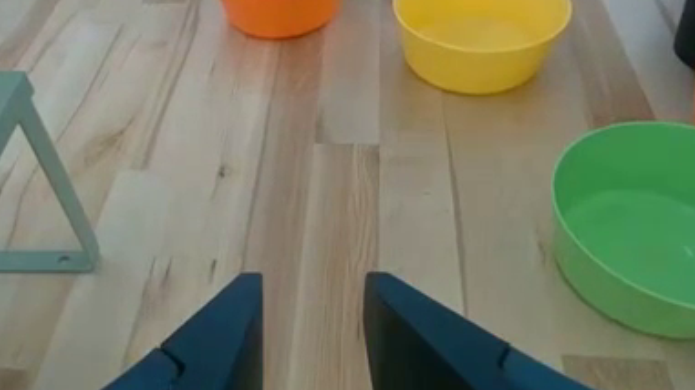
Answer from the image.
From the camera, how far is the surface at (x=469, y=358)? 7.4 cm.
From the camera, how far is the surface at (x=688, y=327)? 28.8 cm.
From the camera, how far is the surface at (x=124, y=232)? 35.3 cm.
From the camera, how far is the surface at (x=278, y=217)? 36.2 cm.
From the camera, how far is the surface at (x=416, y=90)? 44.2 cm.
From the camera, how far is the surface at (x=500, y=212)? 36.4 cm.
